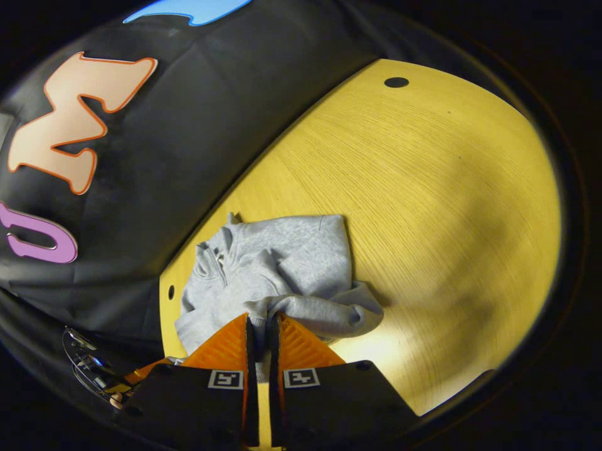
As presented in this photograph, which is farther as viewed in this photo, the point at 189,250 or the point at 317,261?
the point at 189,250

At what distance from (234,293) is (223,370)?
0.234 m

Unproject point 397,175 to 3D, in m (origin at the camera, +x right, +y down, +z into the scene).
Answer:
(0.133, -0.075, 0.245)

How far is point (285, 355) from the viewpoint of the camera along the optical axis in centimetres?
8.0

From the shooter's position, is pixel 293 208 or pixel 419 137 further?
pixel 293 208

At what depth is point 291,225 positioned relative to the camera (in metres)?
0.289

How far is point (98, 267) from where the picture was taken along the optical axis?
1.250 ft

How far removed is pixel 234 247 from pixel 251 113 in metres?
0.299

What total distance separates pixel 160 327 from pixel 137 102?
99.4 centimetres

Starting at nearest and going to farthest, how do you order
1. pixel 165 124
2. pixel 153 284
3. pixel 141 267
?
pixel 165 124, pixel 141 267, pixel 153 284

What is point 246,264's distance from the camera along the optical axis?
0.295 metres

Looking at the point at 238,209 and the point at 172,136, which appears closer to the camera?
the point at 172,136

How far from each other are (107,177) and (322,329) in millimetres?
498

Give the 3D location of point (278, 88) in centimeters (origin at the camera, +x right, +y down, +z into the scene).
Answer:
(-2.6, -31.0, 31.3)

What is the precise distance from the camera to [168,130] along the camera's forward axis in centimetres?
28.7

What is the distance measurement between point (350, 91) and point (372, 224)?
36.4cm

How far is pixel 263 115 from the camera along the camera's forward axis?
0.359 metres

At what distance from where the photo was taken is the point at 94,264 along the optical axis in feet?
1.199

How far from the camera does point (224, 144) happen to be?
14.39 inches

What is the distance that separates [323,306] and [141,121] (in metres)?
0.441

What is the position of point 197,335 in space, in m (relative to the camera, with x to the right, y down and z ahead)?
(-0.183, 0.236, 0.288)

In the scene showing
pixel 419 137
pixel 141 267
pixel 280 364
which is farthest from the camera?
pixel 141 267

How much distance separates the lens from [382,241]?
229 millimetres
